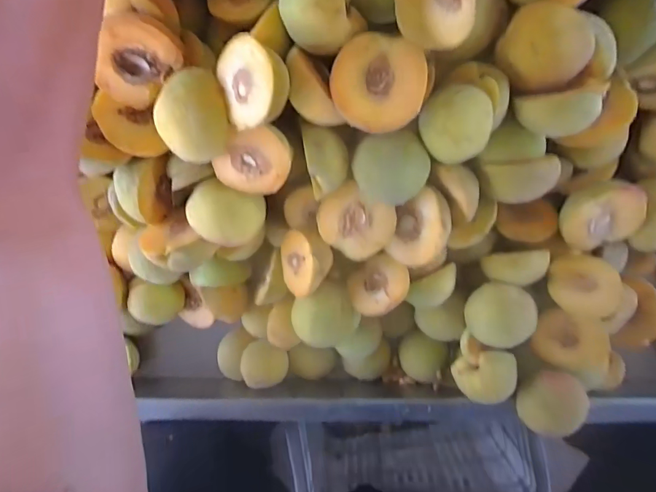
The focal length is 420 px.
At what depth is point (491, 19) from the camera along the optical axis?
283mm

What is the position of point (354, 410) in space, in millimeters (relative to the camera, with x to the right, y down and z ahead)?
(26, 160, 412)

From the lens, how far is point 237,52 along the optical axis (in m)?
0.28

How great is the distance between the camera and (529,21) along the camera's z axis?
0.27 metres

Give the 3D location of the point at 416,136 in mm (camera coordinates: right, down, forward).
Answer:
(65, -80, 310)

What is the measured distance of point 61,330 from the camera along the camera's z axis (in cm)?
14.9

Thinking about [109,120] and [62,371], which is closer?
[62,371]

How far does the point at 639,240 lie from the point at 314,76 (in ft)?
1.06

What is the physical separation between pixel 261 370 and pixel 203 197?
0.622 feet

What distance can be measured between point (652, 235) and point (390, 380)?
0.911 feet

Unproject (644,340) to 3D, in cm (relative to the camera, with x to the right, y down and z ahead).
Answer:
(29.6, 8.8, 39.5)

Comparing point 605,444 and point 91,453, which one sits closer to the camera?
point 91,453

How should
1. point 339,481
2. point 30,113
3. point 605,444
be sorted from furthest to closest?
point 339,481 > point 605,444 > point 30,113

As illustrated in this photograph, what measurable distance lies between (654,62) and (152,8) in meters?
0.34

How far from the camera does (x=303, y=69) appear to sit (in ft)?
0.93

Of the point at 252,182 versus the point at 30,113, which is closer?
the point at 30,113

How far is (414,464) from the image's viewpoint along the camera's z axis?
2.371 feet

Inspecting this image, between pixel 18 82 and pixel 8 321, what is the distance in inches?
3.62

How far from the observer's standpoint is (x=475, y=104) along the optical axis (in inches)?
10.94

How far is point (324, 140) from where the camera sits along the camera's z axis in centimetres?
31.3

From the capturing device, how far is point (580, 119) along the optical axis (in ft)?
0.94

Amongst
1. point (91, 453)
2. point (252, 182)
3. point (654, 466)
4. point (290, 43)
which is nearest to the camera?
point (91, 453)

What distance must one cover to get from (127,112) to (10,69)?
0.16 metres
